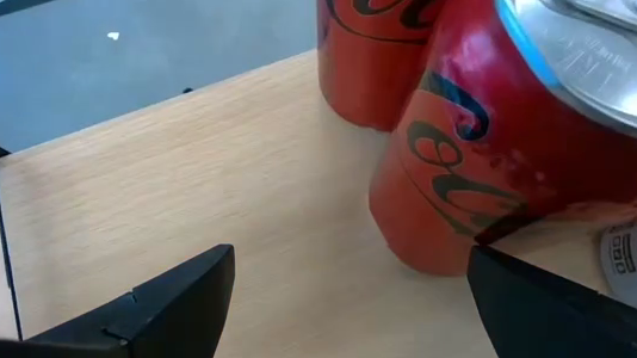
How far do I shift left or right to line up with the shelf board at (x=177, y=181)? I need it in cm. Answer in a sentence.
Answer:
I need to move sideways to line up with the shelf board at (x=177, y=181), and the move is 8.0 cm to the left.
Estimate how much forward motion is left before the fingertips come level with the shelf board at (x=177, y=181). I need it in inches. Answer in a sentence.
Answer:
Looking down the gripper's axis, the fingertips are behind the shelf board at (x=177, y=181) by 3.2 in.
